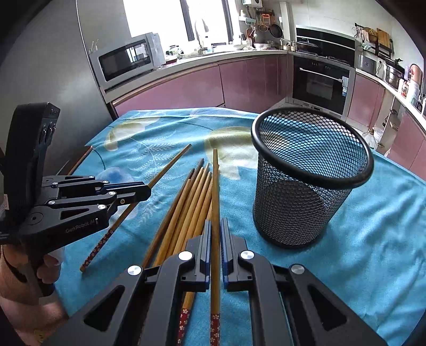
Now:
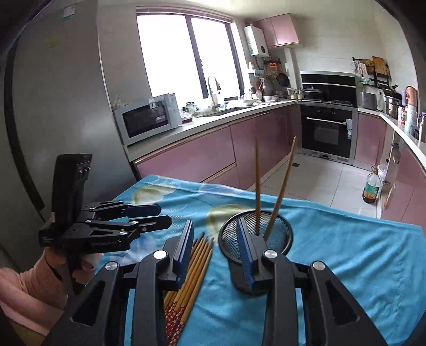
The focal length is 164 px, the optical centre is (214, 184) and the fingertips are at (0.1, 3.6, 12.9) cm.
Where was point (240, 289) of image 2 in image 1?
[269, 240]
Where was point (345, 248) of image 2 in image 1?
[383, 187]
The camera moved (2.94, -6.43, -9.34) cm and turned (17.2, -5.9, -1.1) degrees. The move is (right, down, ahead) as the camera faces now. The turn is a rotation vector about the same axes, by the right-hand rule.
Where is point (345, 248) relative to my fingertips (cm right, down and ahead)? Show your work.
Same point in image 1: (383, 187)
Lens distortion: too large to triangulate
Estimated depth ≈ 20.3 cm
Right of the camera ≈ 23.5 cm
Down from the camera ≈ 11.5 cm
From the fingertips = (right, down, depth) − fingertips = (23.5, 11.5, 20.3) − (0.1, 3.6, 12.9) = (23.4, 7.9, 7.4) cm
Between the fingers? no
